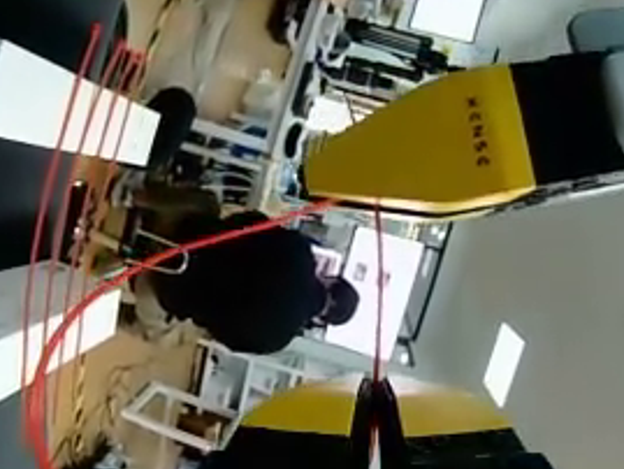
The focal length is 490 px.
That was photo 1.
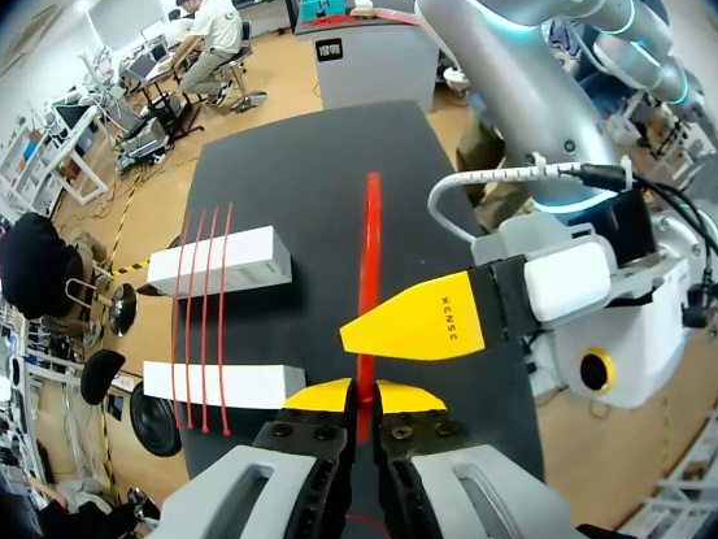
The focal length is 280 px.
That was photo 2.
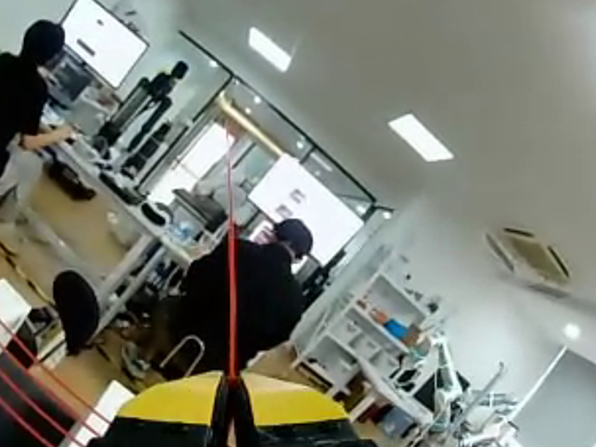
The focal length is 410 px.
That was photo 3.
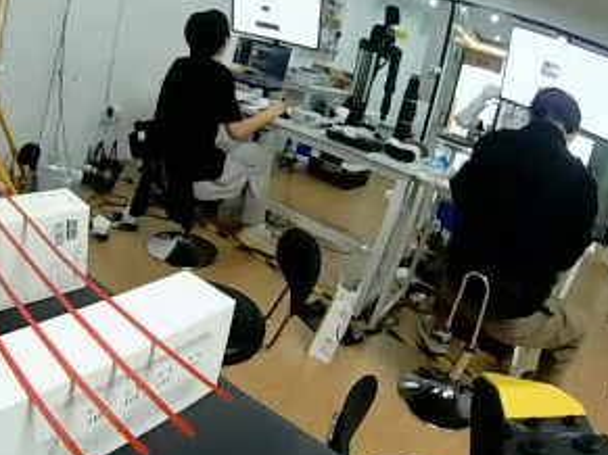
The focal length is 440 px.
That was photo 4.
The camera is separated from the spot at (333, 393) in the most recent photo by 1.6m.
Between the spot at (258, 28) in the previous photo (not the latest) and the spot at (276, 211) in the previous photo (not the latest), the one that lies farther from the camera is the spot at (258, 28) in the previous photo (not the latest).
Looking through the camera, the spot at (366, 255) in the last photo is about 2.8m away.
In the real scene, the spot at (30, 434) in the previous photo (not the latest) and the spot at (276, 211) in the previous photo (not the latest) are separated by 2.0m, point to point.
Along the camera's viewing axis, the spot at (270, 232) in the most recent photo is 2.6m out.
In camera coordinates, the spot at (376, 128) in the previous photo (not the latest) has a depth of 4.5m.
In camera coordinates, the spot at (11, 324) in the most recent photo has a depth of 0.4m.
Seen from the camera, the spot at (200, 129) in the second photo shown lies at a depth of 2.0m.
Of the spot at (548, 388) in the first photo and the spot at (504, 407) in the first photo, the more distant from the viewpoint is the spot at (504, 407) in the first photo.
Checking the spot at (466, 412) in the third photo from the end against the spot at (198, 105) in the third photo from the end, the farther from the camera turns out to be the spot at (198, 105) in the third photo from the end.
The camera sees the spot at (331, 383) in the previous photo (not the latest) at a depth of 4.8m.
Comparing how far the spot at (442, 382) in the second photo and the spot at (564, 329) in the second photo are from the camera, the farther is the spot at (442, 382) in the second photo.
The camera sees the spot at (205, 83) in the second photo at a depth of 1.6m.
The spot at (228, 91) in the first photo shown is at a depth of 3.4m.
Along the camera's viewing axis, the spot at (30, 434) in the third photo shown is 0.4m out.
